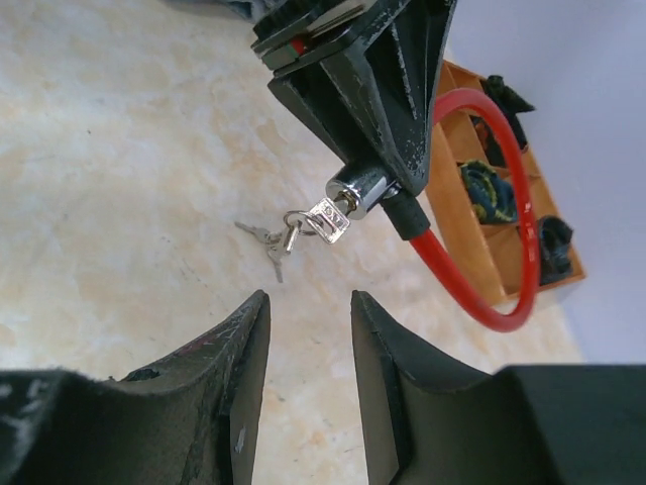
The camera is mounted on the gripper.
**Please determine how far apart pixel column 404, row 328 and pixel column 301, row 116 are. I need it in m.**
~0.132 metres

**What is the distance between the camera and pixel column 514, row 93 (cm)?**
~58.4 centimetres

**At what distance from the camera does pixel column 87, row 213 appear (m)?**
~0.249 metres

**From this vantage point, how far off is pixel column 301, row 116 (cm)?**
~19.8 centimetres

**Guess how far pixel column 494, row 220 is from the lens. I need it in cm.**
~45.5 centimetres

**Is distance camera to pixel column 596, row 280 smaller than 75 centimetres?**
yes

